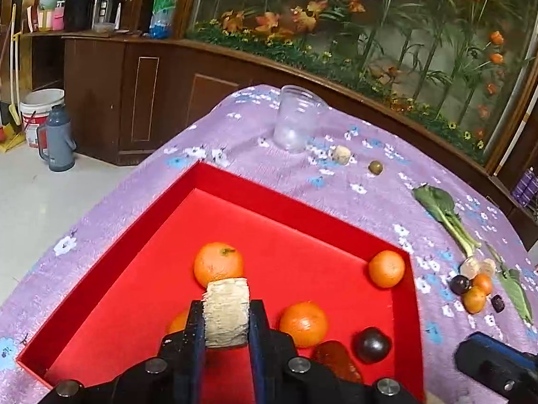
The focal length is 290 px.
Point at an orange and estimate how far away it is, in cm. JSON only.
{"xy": [216, 263], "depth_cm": 19.6}
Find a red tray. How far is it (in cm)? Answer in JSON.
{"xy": [300, 252], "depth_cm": 26.2}
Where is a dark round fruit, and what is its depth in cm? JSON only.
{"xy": [371, 344], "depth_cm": 18.2}
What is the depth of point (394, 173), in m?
0.490
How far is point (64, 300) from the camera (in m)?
0.142
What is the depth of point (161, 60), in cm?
123.0
